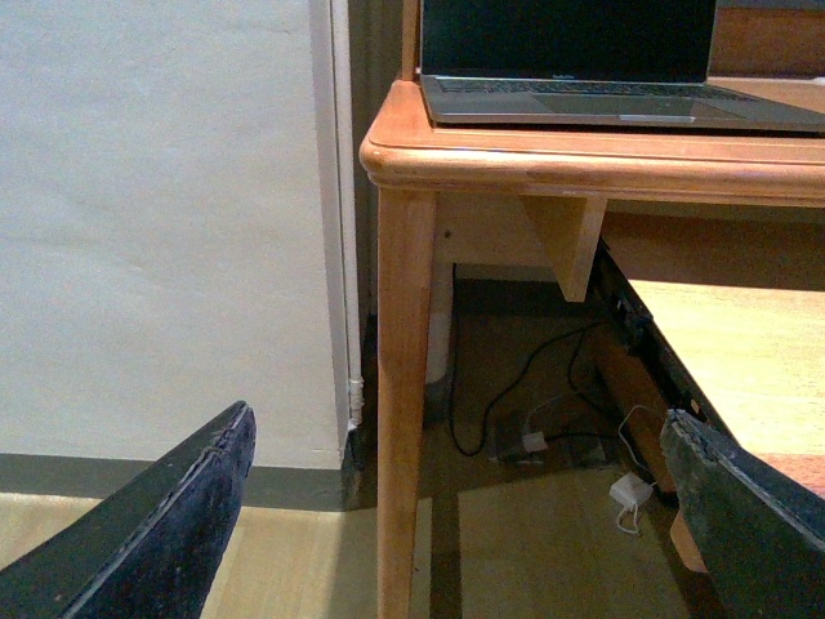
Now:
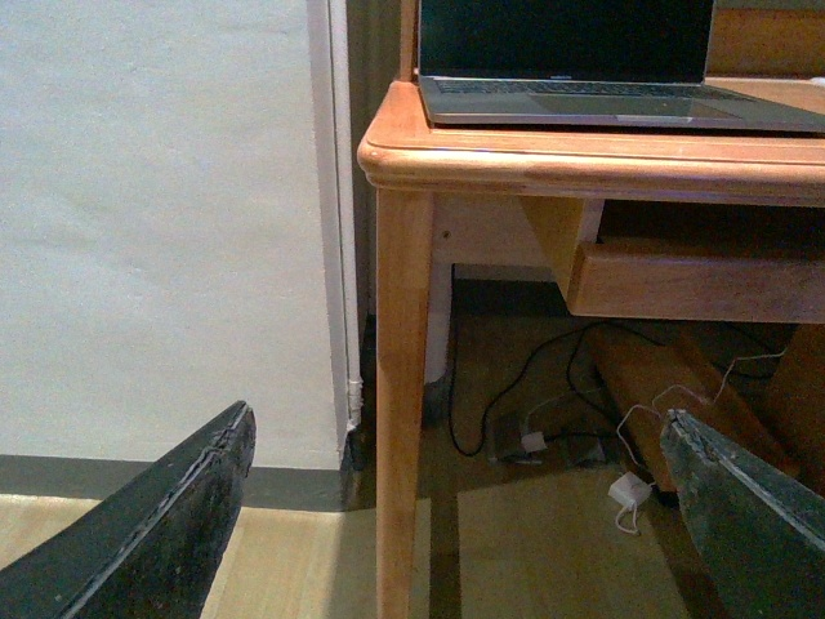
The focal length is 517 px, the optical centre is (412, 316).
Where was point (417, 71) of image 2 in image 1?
[418, 70]
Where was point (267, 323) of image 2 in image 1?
[268, 322]
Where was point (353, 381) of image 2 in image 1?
[354, 380]
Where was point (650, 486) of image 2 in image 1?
[651, 487]
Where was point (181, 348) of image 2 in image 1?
[181, 347]
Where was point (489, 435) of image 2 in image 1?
[489, 435]
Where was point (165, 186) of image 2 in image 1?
[166, 185]
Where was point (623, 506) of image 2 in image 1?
[624, 506]
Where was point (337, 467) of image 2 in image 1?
[338, 466]
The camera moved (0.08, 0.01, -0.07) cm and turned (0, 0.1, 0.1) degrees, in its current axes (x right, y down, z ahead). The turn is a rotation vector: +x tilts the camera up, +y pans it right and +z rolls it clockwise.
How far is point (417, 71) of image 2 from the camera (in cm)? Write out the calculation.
Same point in image 1: (418, 70)
Lens distortion: small
Without the rotation = (418, 70) rotated by (0, -0.1, -0.1) degrees = (417, 70)
Parallax in y = 70 − 71 = -1 px, too small to triangulate
Depth ≈ 56.1 cm
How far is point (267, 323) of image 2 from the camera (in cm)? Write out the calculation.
Same point in image 1: (268, 322)
Lens distortion: small
Without the rotation = (268, 322) rotated by (0, -0.1, -0.1) degrees = (267, 322)
Parallax in y = 322 − 323 = -1 px, too small to triangulate
Depth ≈ 74.8 cm
